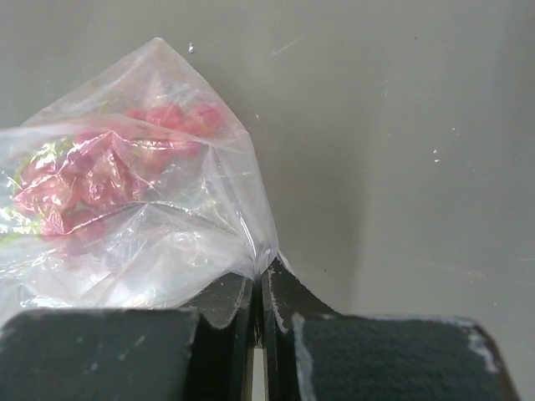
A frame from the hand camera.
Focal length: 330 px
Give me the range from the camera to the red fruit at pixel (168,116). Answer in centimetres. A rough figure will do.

24 centimetres

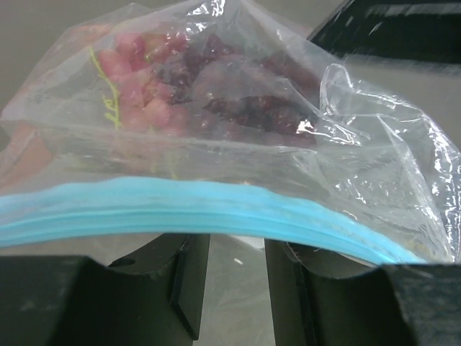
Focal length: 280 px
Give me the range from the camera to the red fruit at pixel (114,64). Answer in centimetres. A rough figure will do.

24 centimetres

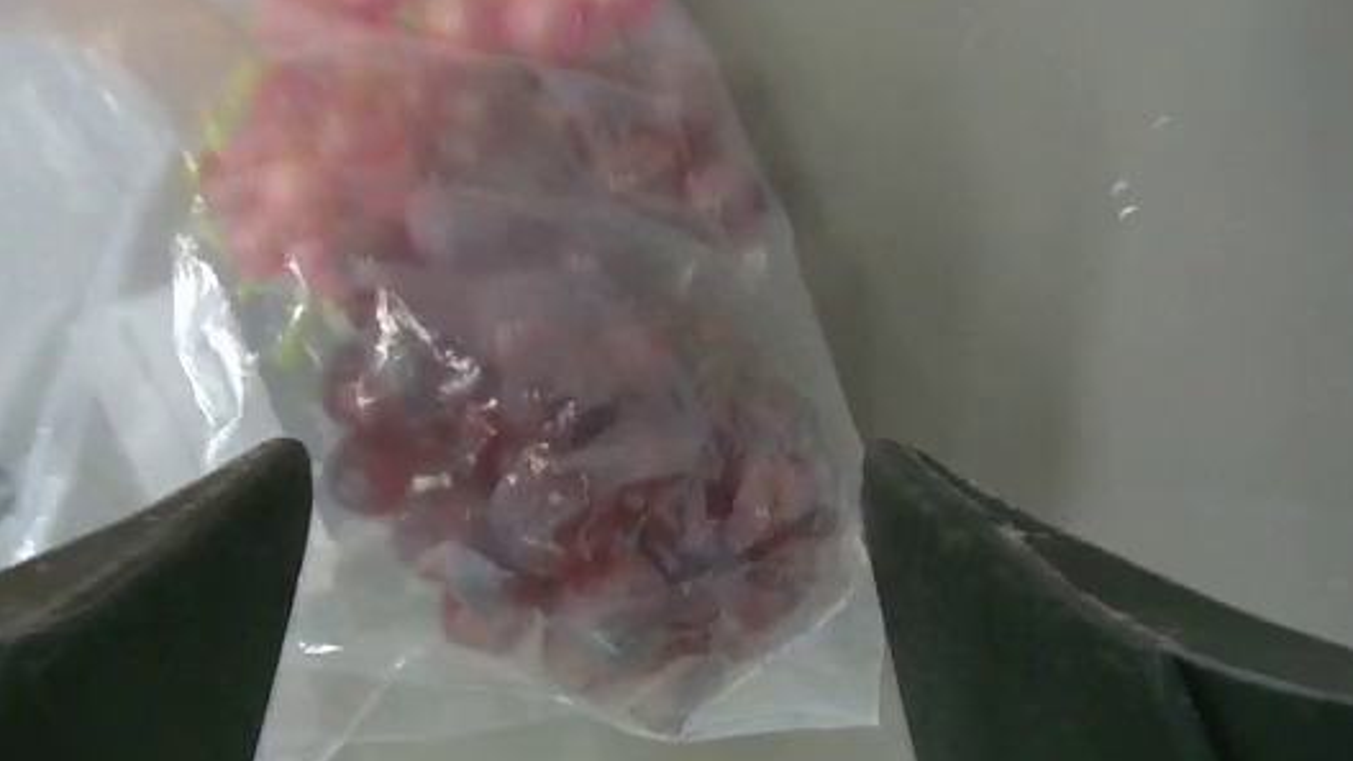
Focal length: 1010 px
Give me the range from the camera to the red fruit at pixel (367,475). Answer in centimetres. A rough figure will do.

19 centimetres

